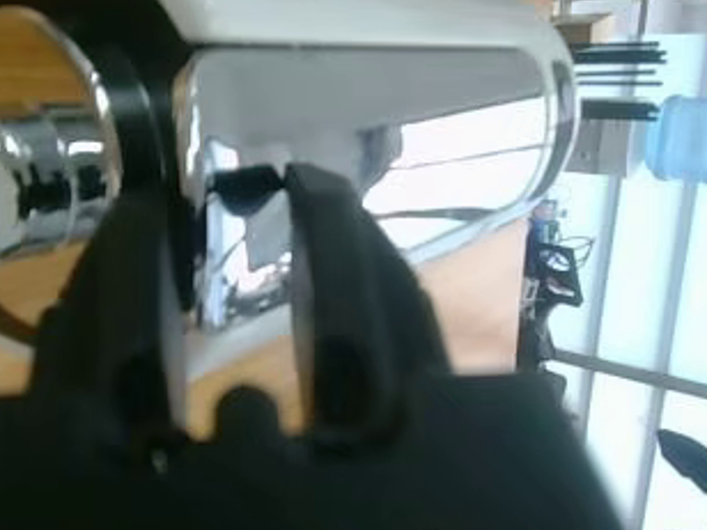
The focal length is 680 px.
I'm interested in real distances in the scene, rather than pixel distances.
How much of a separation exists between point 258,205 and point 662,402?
2411mm

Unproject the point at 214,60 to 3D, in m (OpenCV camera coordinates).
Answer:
(-0.023, -0.035, 0.112)

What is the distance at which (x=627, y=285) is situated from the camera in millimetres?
2263

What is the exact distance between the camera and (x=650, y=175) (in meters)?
2.145

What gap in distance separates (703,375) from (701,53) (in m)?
0.917

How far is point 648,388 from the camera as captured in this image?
231.0cm

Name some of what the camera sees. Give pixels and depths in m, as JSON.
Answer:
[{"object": "spout", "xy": [21, 180], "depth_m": 0.110}, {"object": "chrome lever", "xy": [246, 237], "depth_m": 0.120}]

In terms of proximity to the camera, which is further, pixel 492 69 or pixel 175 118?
pixel 492 69

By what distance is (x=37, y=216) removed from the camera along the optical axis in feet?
0.375

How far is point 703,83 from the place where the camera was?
2.044 meters

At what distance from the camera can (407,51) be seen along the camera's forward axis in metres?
0.156

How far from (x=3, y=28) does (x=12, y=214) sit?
0.129ft

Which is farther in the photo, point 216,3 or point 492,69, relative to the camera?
point 492,69

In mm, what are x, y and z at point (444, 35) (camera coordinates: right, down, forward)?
(22, -57, 174)

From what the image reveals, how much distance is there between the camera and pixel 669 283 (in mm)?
2212

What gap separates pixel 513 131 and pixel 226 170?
0.372 ft

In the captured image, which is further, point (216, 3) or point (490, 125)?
point (490, 125)

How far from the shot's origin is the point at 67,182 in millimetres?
116
